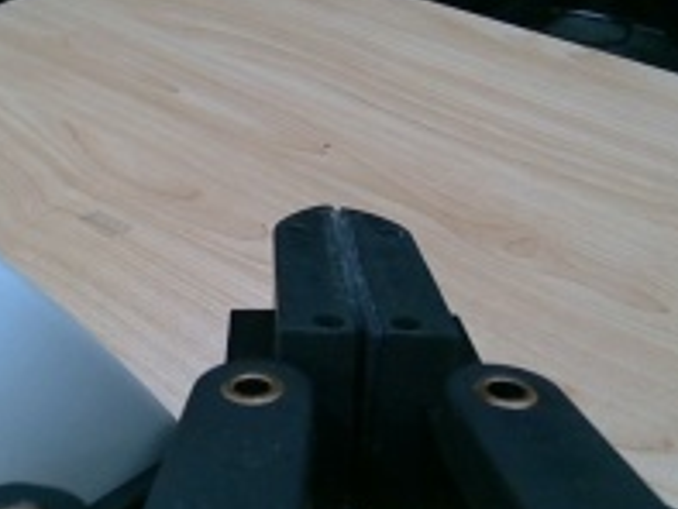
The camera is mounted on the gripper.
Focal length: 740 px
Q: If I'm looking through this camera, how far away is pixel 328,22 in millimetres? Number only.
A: 456
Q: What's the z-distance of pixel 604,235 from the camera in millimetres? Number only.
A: 316
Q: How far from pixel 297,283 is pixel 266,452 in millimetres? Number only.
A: 29
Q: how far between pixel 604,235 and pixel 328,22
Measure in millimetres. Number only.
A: 226
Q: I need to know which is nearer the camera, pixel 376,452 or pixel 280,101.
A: pixel 376,452
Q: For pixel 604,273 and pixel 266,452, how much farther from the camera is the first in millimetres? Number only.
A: 237
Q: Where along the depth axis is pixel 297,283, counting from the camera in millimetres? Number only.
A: 89
